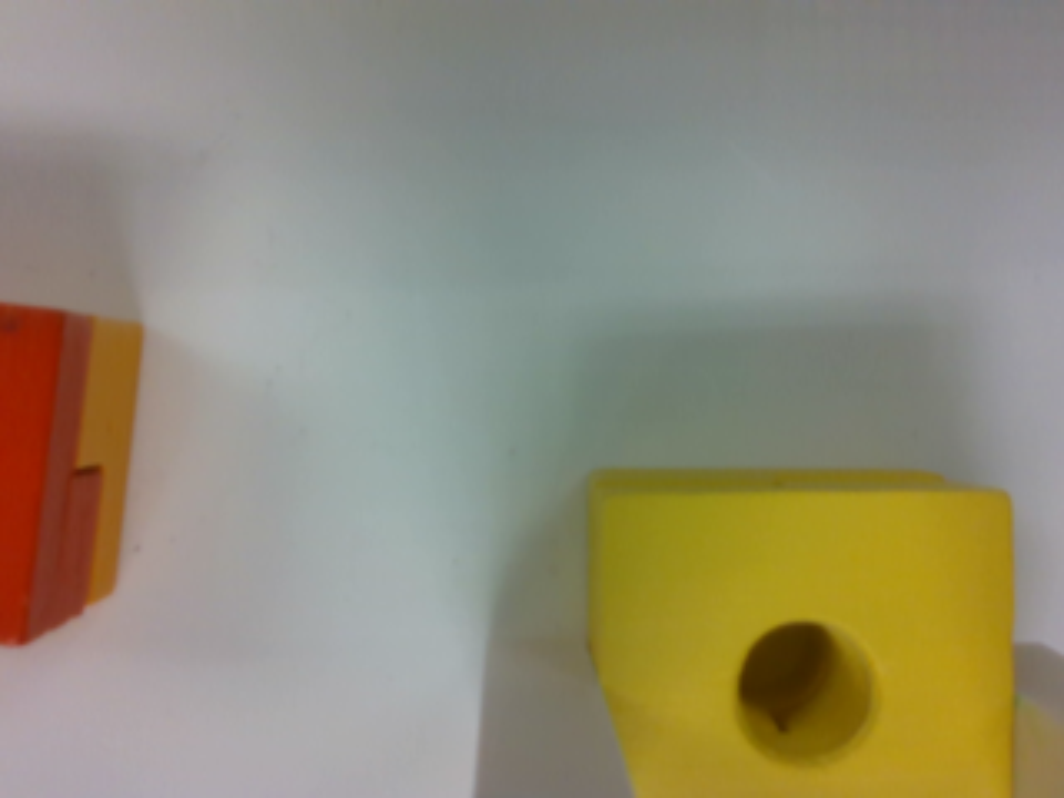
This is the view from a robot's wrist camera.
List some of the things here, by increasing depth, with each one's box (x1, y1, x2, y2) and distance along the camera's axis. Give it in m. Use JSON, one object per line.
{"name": "yellow block with hole", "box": [589, 472, 1014, 798], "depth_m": 0.119}
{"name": "red and yellow block", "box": [0, 303, 143, 645], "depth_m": 0.123}
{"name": "yellow block with hole", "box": [76, 319, 143, 602], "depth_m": 0.137}

